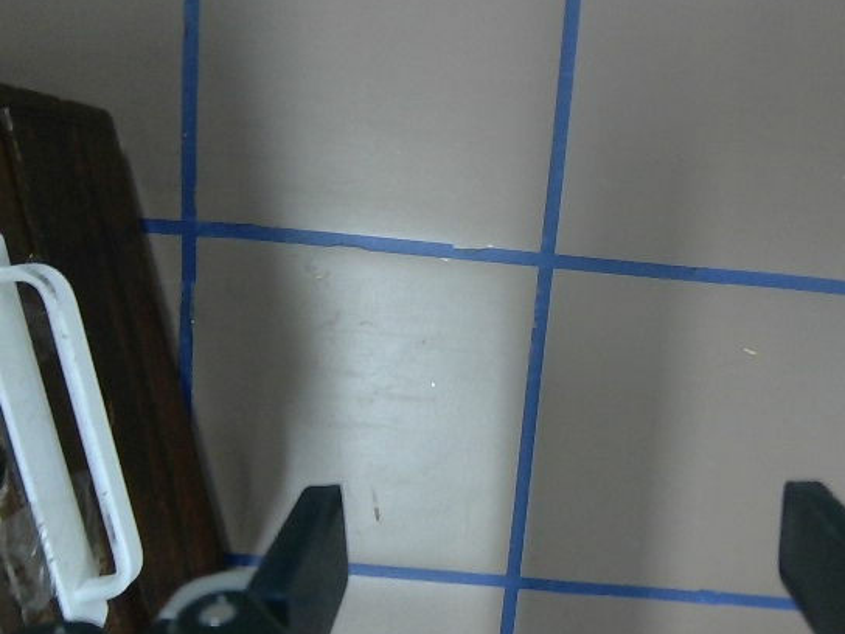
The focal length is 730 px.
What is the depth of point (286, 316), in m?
0.49
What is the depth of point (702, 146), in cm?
47.0
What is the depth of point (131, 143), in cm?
46.6
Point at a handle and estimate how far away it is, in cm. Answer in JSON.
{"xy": [84, 592], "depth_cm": 34.5}
